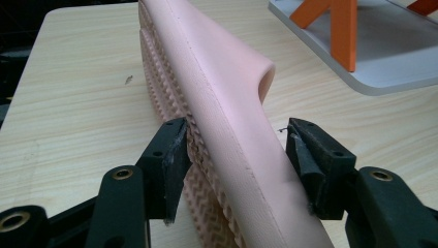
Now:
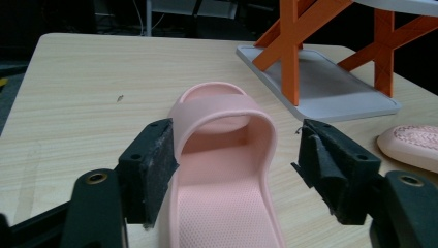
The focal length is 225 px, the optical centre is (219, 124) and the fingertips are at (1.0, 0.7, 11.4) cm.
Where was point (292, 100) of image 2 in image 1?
[347, 65]
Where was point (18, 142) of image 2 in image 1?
[14, 143]
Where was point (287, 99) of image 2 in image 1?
[339, 64]
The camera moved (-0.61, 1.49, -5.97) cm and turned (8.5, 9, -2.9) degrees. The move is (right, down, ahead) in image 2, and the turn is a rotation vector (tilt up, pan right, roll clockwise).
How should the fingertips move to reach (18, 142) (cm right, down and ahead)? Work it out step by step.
In image 1: (14, 143)
Lens distortion: small
Corrected for the turn = (14, 143) rotated by (-8.5, -9, 2.9) degrees = (-70, 170)
Parallax in x = -70 - 18 = -88 px
Pixels from centre = -70 - 219 = -289 px
Depth = (focal length * move right - pixels from centre * move ahead) / parallax = (225 * (-0.61) - (-289) * (-5.97)) / (-88) = (-137.25 - 1725.33) / (-88) = -1862.58 / (-88) = 21.2 cm
Right of the camera ≈ -19.2 cm
Down from the camera ≈ 1.7 cm
From the fingertips = (right, down, depth) - fingertips = (-19.2, 1.7, 21.2) - (1.0, 0.7, 11.4) = (-20.2, 1.0, 9.8) cm
Between the fingers? no
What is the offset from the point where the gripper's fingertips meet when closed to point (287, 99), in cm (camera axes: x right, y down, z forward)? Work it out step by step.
In image 1: (339, 64)
Lens distortion: small
Corrected for the turn = (339, 64) rotated by (-8.5, -9, 2.9) degrees = (296, 106)
Parallax in x = 296 - 287 = 9 px, too small to triangulate
Estimated depth ≈ 35.1 cm
Right of the camera = (x - centre x) * depth / focal length = (287 - 219) * 35.1 / 225 = 10.6 cm
Down from the camera = (y - centre y) * depth / focal length = (99 - 124) * 35.1 / 225 = -3.9 cm
From the fingertips = (right, down, depth) - fingertips = (10.6, -3.9, 35.1) - (1.0, 0.7, 11.4) = (9.6, -4.6, 23.7) cm
Between the fingers? no
